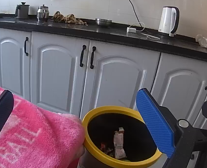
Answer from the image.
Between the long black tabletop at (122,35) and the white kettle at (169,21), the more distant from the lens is the white kettle.
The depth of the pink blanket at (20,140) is 28 centimeters.
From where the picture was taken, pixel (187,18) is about 111 centimeters away.
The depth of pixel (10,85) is 105 centimeters.
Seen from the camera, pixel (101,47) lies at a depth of 79 centimeters.
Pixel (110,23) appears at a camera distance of 114 centimeters.
